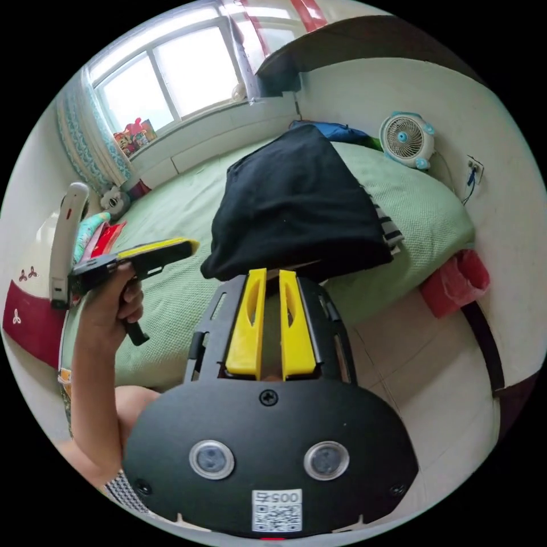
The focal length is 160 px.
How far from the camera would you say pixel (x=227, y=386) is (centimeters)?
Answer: 4.8 cm.
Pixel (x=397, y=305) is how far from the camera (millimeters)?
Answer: 692 mm.
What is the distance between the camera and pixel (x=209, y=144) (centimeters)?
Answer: 117.4 cm.
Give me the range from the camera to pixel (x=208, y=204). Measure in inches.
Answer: 23.6 in.
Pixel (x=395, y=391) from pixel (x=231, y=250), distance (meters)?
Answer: 0.853 m.
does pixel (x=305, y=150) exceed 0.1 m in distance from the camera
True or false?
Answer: True.
